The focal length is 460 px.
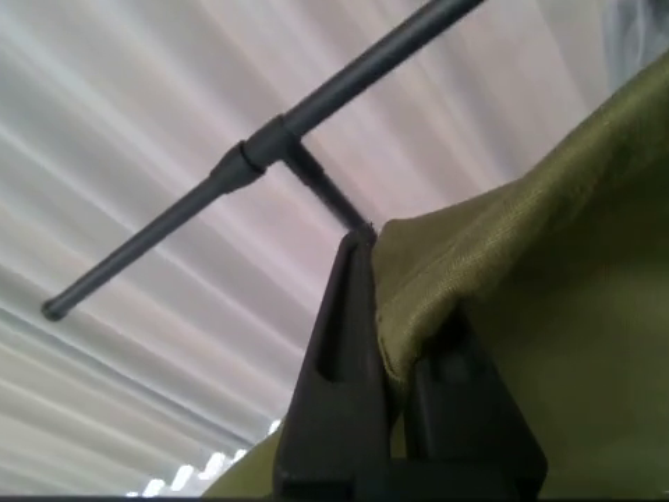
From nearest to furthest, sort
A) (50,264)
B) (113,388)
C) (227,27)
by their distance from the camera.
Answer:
(227,27) < (50,264) < (113,388)

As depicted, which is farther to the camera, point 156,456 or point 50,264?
point 156,456

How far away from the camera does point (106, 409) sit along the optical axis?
59.03 inches

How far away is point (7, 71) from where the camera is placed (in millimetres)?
817

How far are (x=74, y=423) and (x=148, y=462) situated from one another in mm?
329

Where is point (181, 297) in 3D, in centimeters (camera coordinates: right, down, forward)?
(-41.1, 12.6, 122.3)

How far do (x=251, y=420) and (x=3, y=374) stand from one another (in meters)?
0.773

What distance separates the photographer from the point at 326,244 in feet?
3.778

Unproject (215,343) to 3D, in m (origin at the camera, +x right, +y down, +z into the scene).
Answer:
(-0.352, 0.275, 1.342)

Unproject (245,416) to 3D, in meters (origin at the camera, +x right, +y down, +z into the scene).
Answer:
(-0.307, 0.576, 1.573)

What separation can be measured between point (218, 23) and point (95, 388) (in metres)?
1.191

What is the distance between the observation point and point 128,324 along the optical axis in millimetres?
1265

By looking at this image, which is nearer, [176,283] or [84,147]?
[84,147]

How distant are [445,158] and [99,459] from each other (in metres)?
1.636

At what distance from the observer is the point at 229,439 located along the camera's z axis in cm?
165.2

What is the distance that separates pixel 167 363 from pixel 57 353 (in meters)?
0.306

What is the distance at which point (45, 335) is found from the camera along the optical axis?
4.137 feet

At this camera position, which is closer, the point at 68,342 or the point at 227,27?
the point at 227,27

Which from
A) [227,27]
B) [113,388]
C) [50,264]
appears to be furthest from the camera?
[113,388]

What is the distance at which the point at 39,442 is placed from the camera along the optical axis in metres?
1.586

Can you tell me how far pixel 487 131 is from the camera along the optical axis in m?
0.979

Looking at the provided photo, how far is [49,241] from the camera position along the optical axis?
1.052 meters

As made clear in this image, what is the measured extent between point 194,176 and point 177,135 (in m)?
0.090
